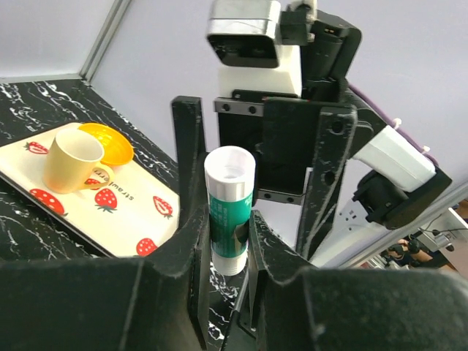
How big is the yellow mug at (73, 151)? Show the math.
True span ≈ 11.5 cm
Opposite edges: (70, 129), (80, 189)
Apparent span = √((80 - 70)² + (189 - 129)²) = 61 px
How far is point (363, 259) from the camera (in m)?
0.901
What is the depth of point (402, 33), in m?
0.663
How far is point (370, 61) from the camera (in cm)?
70.0
